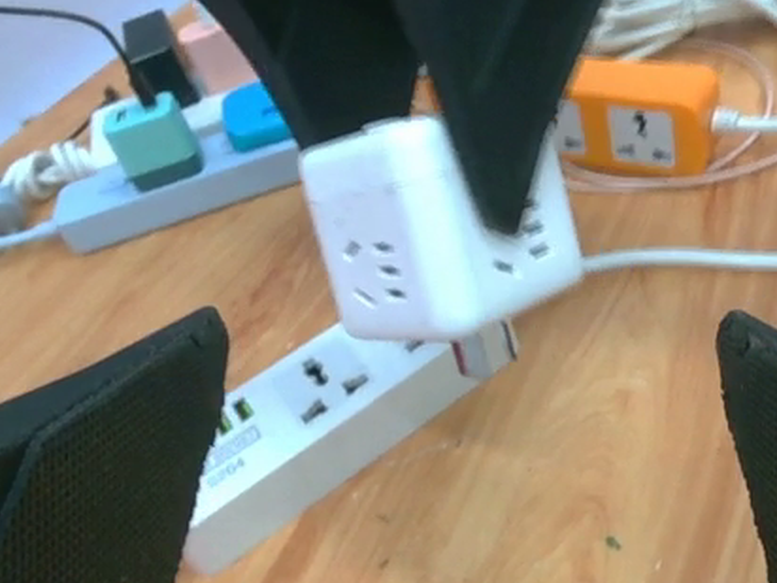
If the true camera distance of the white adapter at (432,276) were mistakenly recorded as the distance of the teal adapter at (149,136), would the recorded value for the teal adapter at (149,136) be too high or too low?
too low

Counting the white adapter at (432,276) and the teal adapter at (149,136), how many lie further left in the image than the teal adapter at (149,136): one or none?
none

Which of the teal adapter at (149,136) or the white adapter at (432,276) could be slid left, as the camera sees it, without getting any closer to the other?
the teal adapter

